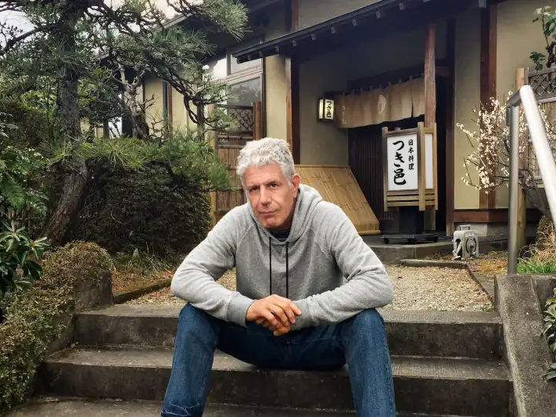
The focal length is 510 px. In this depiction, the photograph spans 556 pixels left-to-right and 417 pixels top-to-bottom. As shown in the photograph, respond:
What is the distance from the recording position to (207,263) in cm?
219

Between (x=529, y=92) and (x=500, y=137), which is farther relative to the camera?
(x=500, y=137)

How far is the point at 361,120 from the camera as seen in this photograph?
776 cm

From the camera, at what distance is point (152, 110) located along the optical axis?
10511 millimetres

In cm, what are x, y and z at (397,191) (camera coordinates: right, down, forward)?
(139, -20, 599)

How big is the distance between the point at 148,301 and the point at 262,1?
230 inches

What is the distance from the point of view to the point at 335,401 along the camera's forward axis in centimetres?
228

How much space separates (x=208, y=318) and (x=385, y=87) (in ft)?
20.0

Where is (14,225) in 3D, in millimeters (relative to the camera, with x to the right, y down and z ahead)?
(-1357, 89, 2627)

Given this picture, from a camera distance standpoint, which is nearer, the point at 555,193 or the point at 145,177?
the point at 555,193

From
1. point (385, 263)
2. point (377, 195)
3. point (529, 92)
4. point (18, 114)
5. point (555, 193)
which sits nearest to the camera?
point (555, 193)

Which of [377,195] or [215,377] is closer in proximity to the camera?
[215,377]

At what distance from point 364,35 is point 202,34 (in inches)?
131

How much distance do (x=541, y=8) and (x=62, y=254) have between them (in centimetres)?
514

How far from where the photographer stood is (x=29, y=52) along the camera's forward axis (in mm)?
3414

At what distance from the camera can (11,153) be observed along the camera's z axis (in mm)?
3133

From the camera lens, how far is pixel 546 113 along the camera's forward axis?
535cm

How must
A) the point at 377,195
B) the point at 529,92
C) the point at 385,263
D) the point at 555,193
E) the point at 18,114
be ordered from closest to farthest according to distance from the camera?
the point at 555,193
the point at 529,92
the point at 18,114
the point at 385,263
the point at 377,195

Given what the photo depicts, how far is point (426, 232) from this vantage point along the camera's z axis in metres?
6.70

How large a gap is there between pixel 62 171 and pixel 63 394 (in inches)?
87.1

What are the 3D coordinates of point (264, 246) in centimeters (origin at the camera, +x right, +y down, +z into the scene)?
(-6, 17, 224)

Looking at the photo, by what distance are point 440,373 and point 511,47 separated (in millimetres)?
5016

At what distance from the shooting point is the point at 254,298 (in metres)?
2.28
